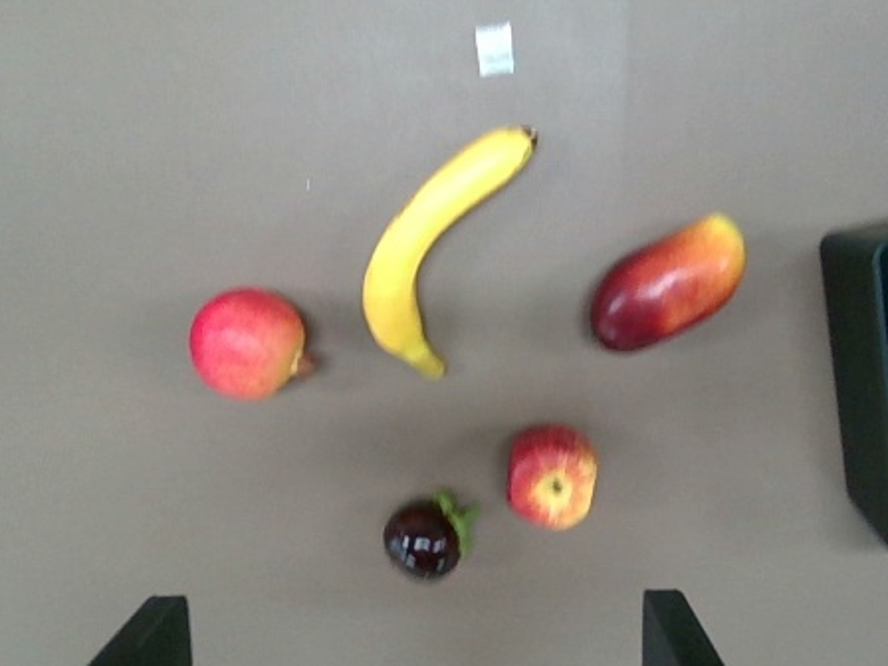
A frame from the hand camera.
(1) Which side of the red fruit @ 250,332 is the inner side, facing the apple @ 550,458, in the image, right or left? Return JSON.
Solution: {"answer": "right"}
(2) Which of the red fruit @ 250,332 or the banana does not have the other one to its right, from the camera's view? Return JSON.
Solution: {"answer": "the banana"}
